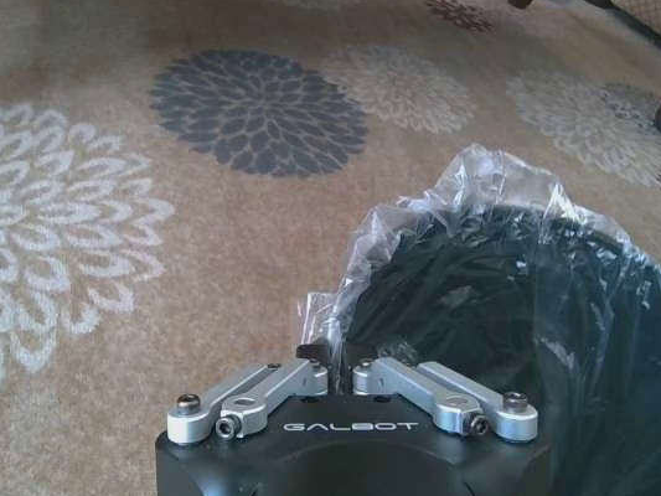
1. distance from camera to the point at (36, 492) in centimeters? Just the number.
38.0
2. Compare the point at (96, 115) with the point at (463, 195): which one is closer to the camera?
point at (463, 195)
3. Tell me the distance from the viewpoint to the point at (381, 327). In centimeters, please. Just the number.
22.8
4. Between the point at (359, 82) and the point at (463, 195), what's the distance in centimeters? Just the number.
79.4
5. How far away does the point at (359, 82) sit from the point where this was shot in centimeters? Just the number.
97.5
6. Say whether the point at (294, 101) is located less than 190 cm from the camera that shot this.
yes
7. Does the point at (459, 37) fall at a range of less than 260 cm from the camera?
yes
